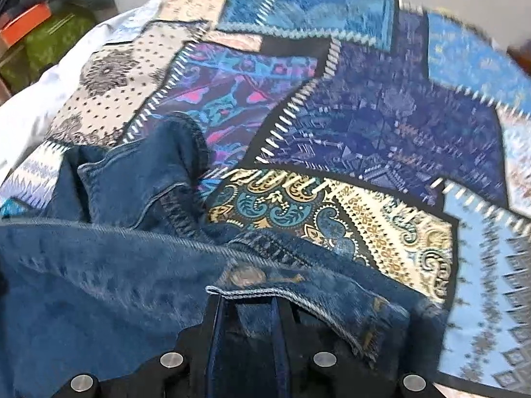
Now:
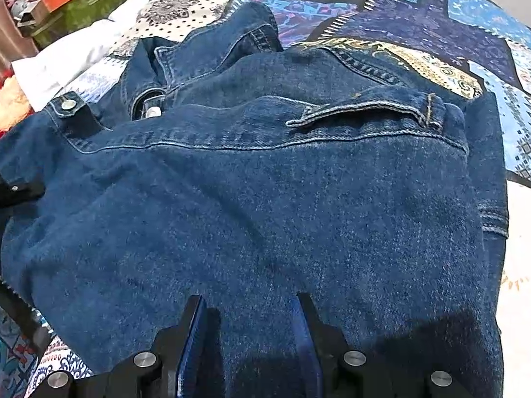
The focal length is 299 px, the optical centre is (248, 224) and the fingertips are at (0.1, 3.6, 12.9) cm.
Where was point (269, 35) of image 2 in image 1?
[182, 203]
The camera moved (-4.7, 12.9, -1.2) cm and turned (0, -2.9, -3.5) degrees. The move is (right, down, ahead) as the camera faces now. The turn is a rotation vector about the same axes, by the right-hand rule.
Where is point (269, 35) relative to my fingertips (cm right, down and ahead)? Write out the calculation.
Same point in image 1: (182, 203)
Lens distortion: too large to triangulate
Depth ≈ 19.6 cm
Right of the camera ≈ 1.6 cm
Down from the camera ≈ -14.6 cm
Offset = (right, down, depth) − fingertips = (1.6, -14.6, 19.6) − (0.1, 3.6, 12.9) = (1.5, -18.2, 6.7) cm
If I closed now, would that point be between the fingertips? no
